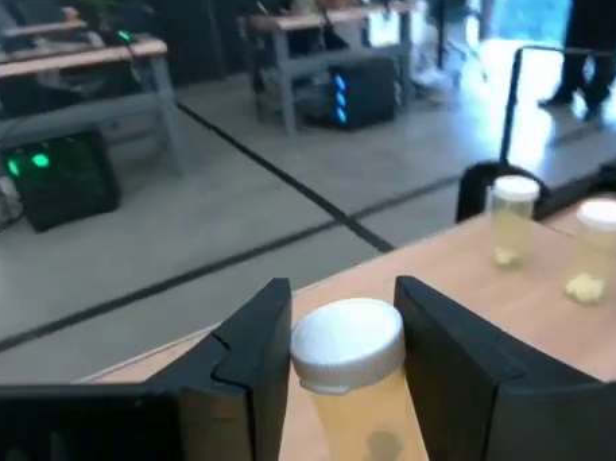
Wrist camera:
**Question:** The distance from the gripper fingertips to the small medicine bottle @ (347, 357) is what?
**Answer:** 2.3 cm

